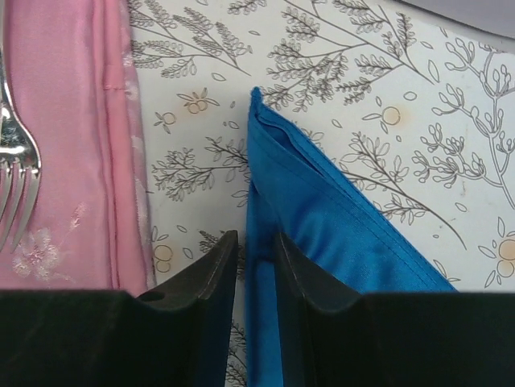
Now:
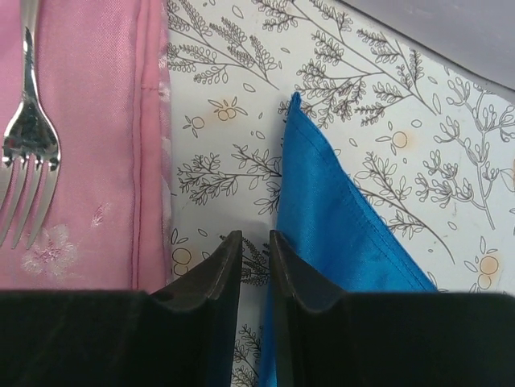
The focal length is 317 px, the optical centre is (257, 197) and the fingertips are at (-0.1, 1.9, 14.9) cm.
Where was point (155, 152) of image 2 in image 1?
[125, 152]
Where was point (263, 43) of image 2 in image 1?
[230, 29]
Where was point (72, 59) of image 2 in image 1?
[38, 68]
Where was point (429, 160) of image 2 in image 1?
[428, 136]
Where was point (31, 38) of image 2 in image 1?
[1, 52]
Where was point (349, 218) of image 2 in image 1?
[339, 208]
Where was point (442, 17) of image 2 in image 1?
out of view
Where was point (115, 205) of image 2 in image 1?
[90, 207]
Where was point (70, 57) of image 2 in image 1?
[36, 67]
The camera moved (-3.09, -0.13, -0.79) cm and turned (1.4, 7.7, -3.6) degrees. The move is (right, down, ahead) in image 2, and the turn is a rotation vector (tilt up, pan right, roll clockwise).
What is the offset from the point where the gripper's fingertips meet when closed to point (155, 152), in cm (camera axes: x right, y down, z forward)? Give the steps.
Match in image 1: (125, 152)
Lens distortion: small
With the camera's turn undone = (125, 152) rotated by (-1.4, -7.7, 3.6) degrees = (75, 147)
Shift in x = 75 - 155 = -80 px
Pixels from centre = 75 - 257 = -182 px
Depth = (focal length * move right - pixels from centre * move ahead) / shift = (317 * (-3.09) - (-182) * (-0.79)) / (-80) = (-979.53 - 143.78) / (-80) = -1123.31 / (-80) = 14.0 cm
Right of the camera = (x - centre x) * depth / focal length = (155 - 257) * 14.0 / 317 = -4.5 cm
Down from the camera = (y - centre y) * depth / focal length = (152 - 197) * 14.0 / 317 = -2.0 cm
Offset = (right, down, depth) - fingertips = (-4.5, -2.0, 14.0) - (-0.1, 1.9, 14.9) = (-4.4, -3.9, -0.9) cm
If I closed now, would that point be between the fingertips? no
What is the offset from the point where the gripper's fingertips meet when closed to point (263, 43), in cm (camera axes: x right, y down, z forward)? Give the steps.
Match in image 1: (230, 29)
Lens distortion: small
With the camera's turn undone = (230, 29) rotated by (-1.4, -7.7, 3.6) degrees = (198, 33)
Shift in x = 198 - 263 = -65 px
Pixels from centre = 198 - 257 = -59 px
Depth = (focal length * move right - pixels from centre * move ahead) / shift = (317 * (-3.09) - (-59) * (-0.79)) / (-65) = (-979.53 - 46.61) / (-65) = -1026.14 / (-65) = 15.8 cm
Right of the camera = (x - centre x) * depth / focal length = (263 - 257) * 15.8 / 317 = 0.3 cm
Down from the camera = (y - centre y) * depth / focal length = (43 - 197) * 15.8 / 317 = -7.7 cm
Offset = (right, down, depth) - fingertips = (0.3, -7.7, 15.8) - (-0.1, 1.9, 14.9) = (0.4, -9.6, 0.9) cm
If I closed now, would that point be between the fingertips? no
